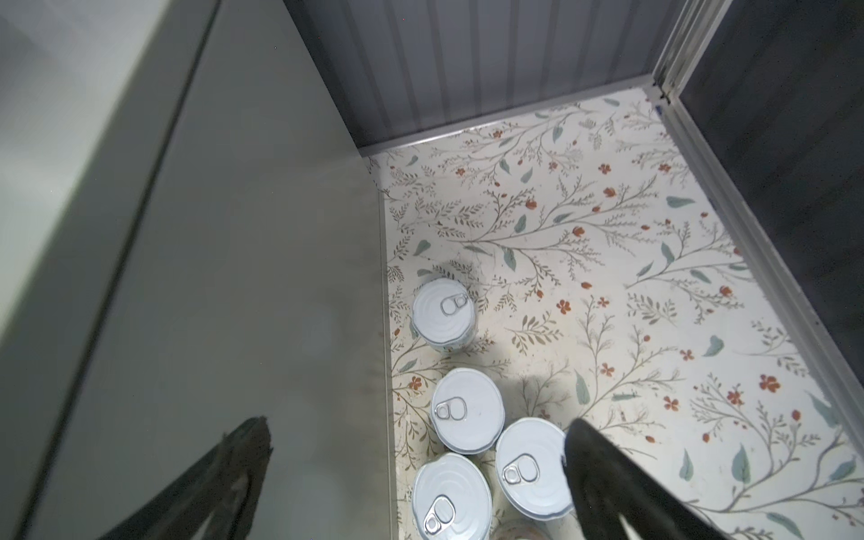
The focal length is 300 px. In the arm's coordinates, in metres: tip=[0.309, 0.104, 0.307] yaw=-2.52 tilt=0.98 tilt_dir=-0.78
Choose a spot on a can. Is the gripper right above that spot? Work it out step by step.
Can: at (466, 413)
Going straight down, the gripper lands at: (470, 437)
Error right in the image ≈ -0.003 m
Error up in the image ≈ 0.020 m
Image right, in the arm's axes = (cos(yaw), sin(yaw)) = (cos(-2.52), sin(-2.52)) = (-0.813, -0.582)
Image up, in the arm's axes = (-sin(yaw), cos(yaw)) = (0.582, -0.813)
Move = error right * image right + error up * image up = -0.003 * (-0.813, -0.582) + 0.020 * (0.582, -0.813) = (0.014, -0.015) m
New position = tip + move = (0.309, 0.104) + (0.014, -0.015) = (0.323, 0.089) m
Distance to move = sqrt(0.014^2 + (-0.015)^2) = 0.021 m
Lined up (within 0.02 m)? 0.021 >= 0.02, so no
